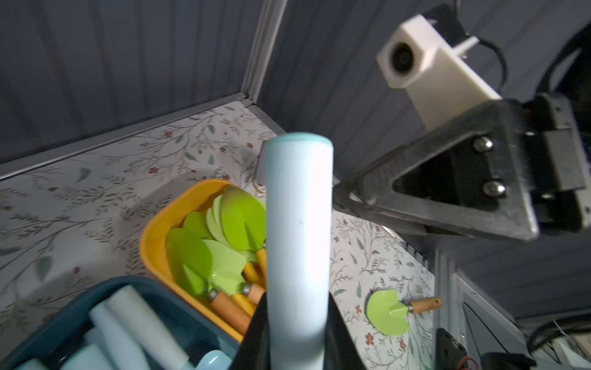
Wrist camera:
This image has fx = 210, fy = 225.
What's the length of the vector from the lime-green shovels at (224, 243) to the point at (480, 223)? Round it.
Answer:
0.30 m
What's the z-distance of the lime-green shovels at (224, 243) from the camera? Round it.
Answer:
0.31 m
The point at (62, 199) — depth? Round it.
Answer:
0.29 m
